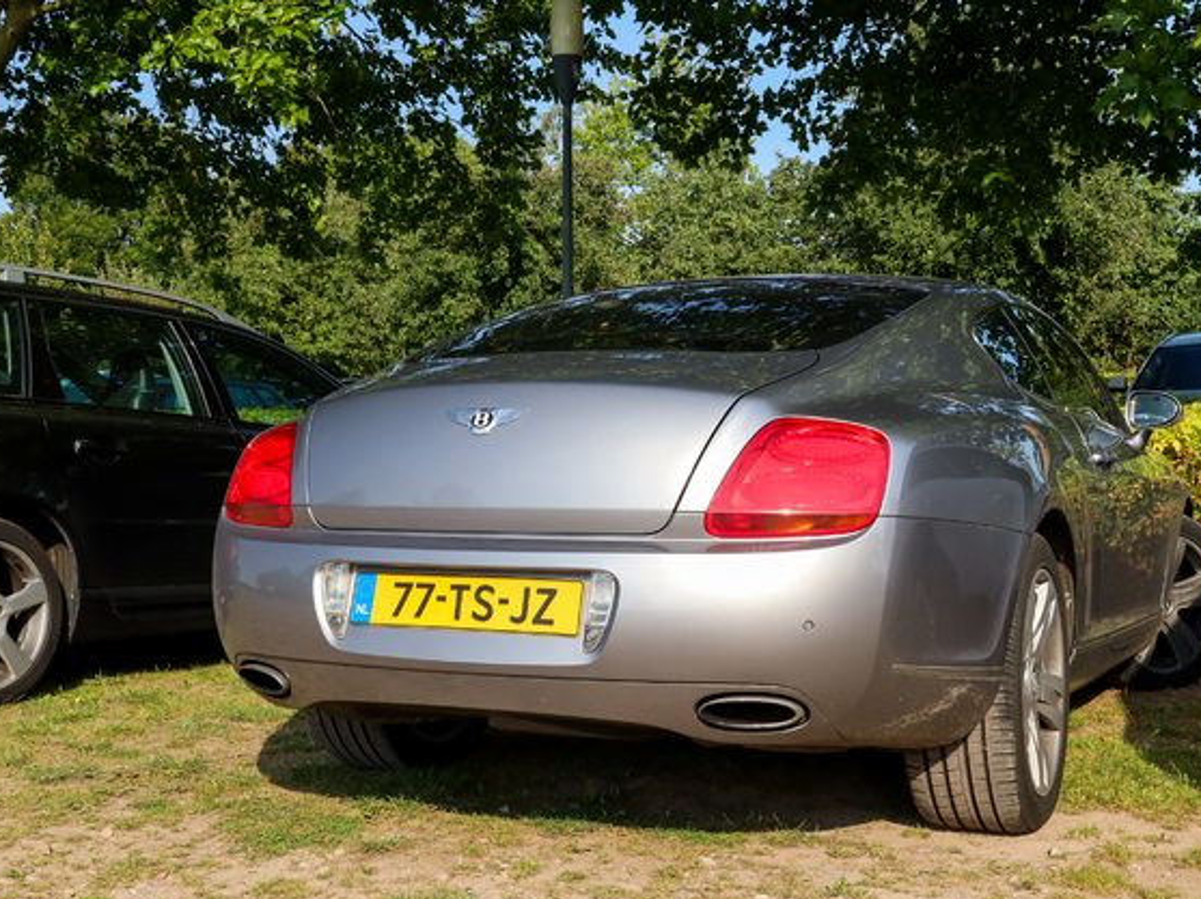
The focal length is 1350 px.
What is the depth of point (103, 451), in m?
5.473
